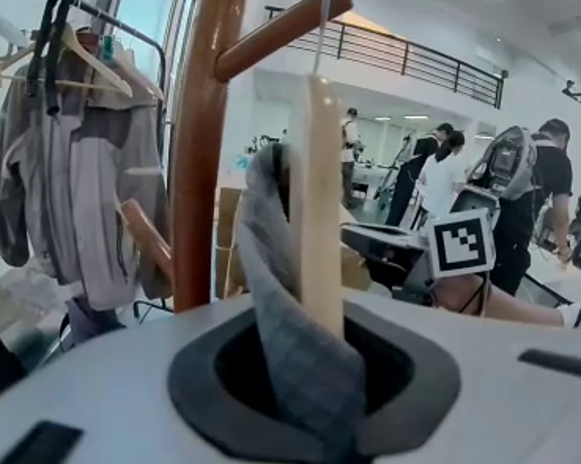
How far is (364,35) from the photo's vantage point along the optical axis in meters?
3.440

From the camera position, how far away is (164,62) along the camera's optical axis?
0.772 meters

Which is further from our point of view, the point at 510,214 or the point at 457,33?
the point at 457,33

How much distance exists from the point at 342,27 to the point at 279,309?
5.204 m

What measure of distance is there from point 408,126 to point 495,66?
2.626 m

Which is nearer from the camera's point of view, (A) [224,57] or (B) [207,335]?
(B) [207,335]

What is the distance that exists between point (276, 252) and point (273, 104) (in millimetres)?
4801

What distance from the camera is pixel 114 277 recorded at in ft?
2.359

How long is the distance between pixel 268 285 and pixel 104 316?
3.497 ft

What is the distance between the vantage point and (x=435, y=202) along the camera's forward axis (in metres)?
1.997

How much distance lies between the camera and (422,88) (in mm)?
3851

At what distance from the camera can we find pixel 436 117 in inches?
165.49

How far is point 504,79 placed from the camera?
3.456 m

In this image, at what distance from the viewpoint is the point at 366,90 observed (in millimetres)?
3967

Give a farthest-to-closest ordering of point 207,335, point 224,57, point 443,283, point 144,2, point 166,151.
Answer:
1. point 166,151
2. point 144,2
3. point 443,283
4. point 224,57
5. point 207,335

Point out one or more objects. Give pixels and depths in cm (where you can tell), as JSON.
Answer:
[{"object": "wooden hanger", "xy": [320, 198]}, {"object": "grey garment", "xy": [284, 310], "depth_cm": 8.1}]

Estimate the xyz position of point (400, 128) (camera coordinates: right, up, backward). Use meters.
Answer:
(2.398, 2.164, -4.452)

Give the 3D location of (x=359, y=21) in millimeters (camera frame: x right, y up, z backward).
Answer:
(1342, 4033, -3314)
